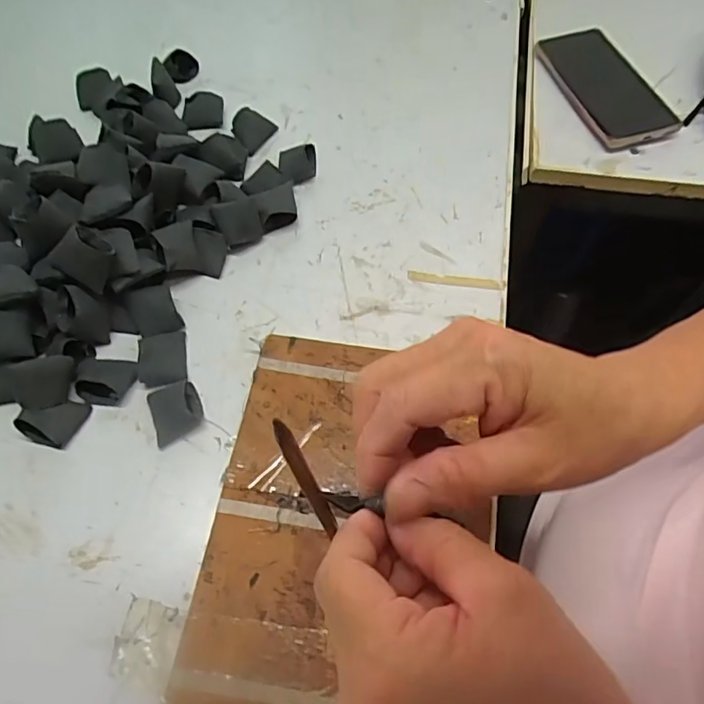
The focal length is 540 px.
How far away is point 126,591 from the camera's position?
337mm

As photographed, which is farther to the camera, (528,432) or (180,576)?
(180,576)

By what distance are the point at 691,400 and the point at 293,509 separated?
0.779ft

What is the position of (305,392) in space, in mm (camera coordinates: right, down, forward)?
(-34, 30, 392)

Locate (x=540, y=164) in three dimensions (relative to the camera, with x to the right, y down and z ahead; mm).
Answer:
(175, -174, 514)

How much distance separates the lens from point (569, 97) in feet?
1.822

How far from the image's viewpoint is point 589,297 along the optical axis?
2.693 ft

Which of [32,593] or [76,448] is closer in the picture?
[32,593]

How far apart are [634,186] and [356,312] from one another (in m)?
0.292

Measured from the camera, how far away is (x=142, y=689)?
1.017ft

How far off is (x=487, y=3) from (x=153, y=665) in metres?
0.722

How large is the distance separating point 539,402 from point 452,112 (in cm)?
46.2

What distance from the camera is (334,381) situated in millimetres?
397

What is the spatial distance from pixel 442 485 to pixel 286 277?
311 millimetres

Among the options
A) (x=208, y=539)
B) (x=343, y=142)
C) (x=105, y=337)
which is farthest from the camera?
(x=343, y=142)

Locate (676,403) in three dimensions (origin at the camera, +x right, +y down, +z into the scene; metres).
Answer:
(0.120, 0.019, 0.201)

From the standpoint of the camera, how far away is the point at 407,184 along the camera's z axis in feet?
1.668

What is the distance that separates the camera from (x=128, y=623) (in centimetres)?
32.8

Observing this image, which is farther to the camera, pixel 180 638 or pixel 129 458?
pixel 129 458

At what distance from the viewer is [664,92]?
554mm

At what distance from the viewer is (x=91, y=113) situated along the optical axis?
1.852 feet

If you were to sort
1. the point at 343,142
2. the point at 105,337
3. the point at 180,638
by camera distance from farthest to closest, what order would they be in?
the point at 343,142 → the point at 105,337 → the point at 180,638

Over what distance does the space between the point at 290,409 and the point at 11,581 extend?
212 mm
